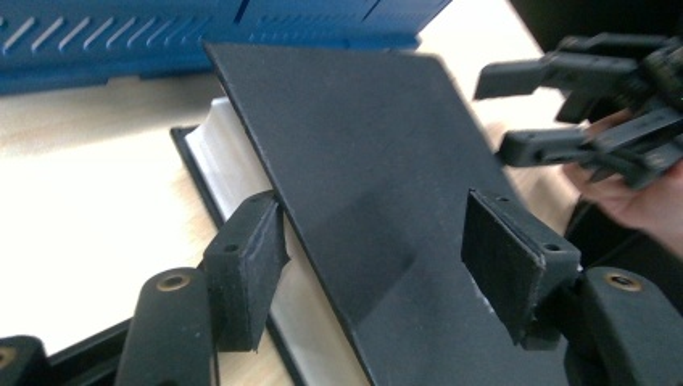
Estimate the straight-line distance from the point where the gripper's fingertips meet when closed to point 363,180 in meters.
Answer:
0.016

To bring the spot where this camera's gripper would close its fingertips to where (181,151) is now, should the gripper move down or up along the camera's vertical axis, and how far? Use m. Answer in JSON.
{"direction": "up", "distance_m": 0.021}

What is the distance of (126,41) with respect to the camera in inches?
4.51

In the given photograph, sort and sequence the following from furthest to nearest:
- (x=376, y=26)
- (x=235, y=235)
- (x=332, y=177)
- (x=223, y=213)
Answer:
(x=376, y=26)
(x=223, y=213)
(x=332, y=177)
(x=235, y=235)

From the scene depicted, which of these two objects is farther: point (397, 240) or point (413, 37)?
point (413, 37)

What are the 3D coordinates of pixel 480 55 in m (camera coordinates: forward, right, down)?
(0.340, 0.138, -0.134)

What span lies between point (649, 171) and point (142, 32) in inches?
9.00

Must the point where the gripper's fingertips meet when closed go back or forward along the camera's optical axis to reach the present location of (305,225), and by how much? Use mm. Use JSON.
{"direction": "back", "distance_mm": 29}

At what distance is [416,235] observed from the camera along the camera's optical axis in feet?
0.358

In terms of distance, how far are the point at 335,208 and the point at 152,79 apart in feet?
0.309

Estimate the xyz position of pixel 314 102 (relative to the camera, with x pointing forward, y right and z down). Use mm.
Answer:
(101, -7, -26)

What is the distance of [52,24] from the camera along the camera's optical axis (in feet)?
0.314

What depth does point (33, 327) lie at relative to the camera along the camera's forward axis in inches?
3.46

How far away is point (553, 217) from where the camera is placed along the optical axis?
29.1cm

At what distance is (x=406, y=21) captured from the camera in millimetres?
226

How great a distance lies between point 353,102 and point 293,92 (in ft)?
0.078

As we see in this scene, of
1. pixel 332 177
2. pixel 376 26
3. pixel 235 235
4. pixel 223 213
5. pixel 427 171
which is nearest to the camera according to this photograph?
pixel 235 235

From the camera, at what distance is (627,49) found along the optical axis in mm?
212

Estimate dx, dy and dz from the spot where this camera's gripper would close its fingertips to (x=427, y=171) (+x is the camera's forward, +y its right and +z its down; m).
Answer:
(0.024, 0.024, -0.015)

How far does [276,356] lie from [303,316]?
0.016m

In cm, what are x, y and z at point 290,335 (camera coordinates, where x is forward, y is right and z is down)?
(12.3, -1.7, 5.0)

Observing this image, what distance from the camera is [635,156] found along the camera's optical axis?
0.566 ft

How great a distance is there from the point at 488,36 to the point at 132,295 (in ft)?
1.333

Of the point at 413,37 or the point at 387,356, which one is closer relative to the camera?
the point at 387,356

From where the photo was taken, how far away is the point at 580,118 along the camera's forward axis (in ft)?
0.803

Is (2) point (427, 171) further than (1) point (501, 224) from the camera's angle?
Yes
